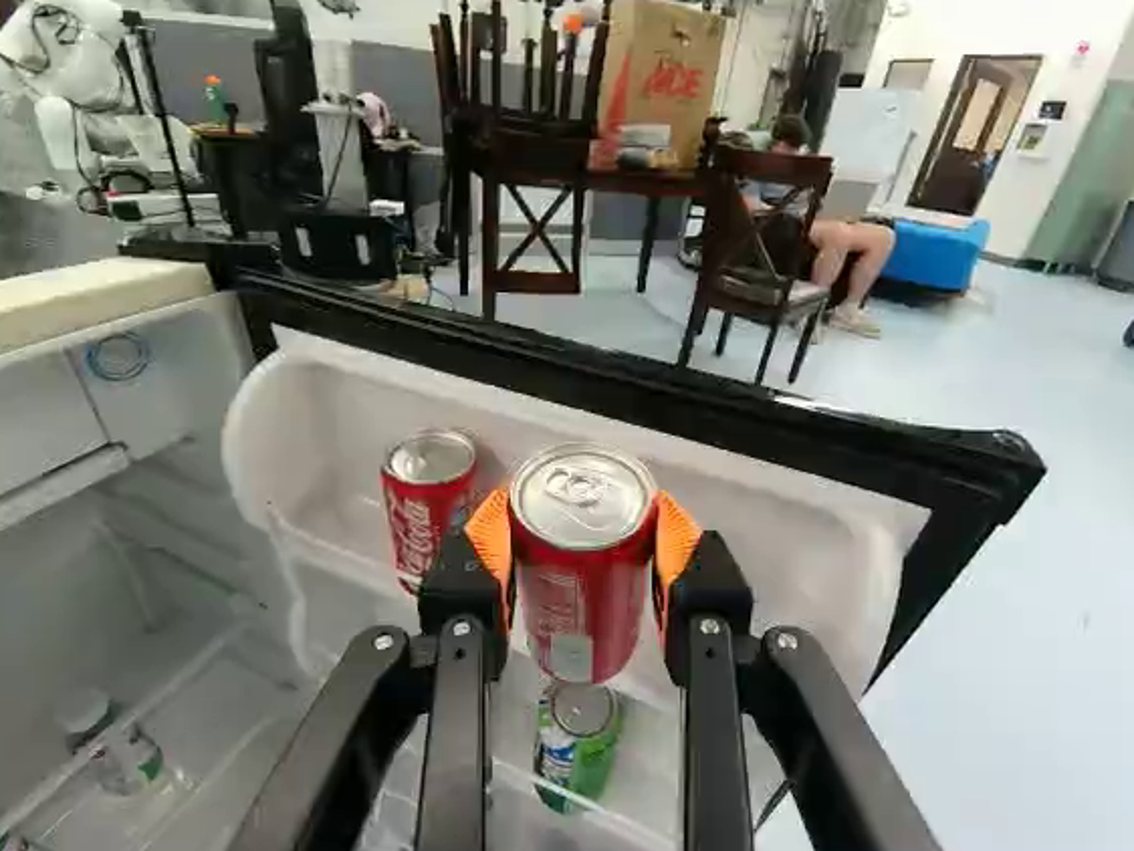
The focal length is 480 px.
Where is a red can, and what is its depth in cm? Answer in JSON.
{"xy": [582, 499], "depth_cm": 18.0}
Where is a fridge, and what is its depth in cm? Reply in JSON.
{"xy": [160, 438], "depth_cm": 39.7}
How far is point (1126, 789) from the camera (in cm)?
84.1
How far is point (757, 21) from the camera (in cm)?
615.9
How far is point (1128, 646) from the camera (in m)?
1.125
